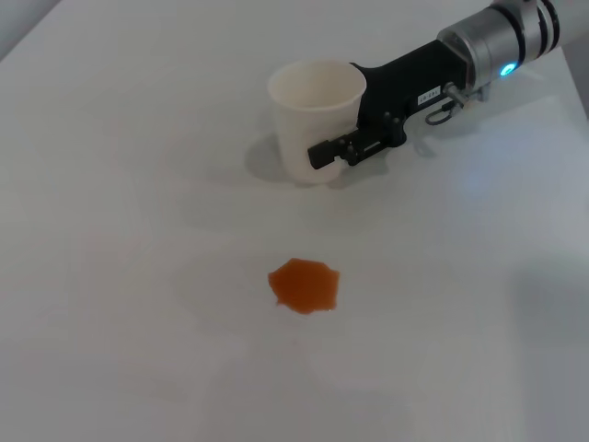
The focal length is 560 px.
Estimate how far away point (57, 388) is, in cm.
33.7
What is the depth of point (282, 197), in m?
0.454
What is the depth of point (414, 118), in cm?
53.0
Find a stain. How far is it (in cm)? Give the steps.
Pixel: (304, 284)
Endpoints: (269, 282), (337, 290)
Apparent size = √((337 − 269)² + (290 − 282)²) = 68 px
Physical size ≈ 4.8 cm
Depth = focal length × physical size / apparent size = 560 × 4.8 / 68 = 39.5 cm
